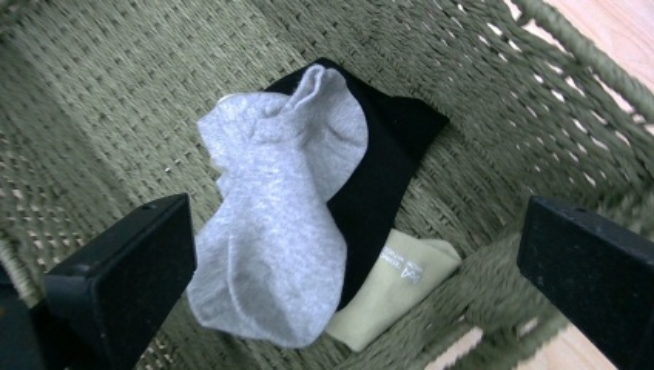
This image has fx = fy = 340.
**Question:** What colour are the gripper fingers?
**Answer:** Black

**Question:** how far away is the grey sock at <278, 208> from the camera in this shot
(Unit: m) Leave out the unit.
**Answer:** 0.194

**Question:** distance camera the pale yellow-green sock at <392, 289>
(Unit: m) Leave out the unit.
**Answer:** 0.200

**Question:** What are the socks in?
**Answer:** The socks are in a woven basket.

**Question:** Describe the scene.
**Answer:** A few socks in grey, black and pale green lie in a heap at the bottom of a green woven basket. Two dark gripper fingers reach in from the left and right edges. A light wood-look floor shows outside the basket.

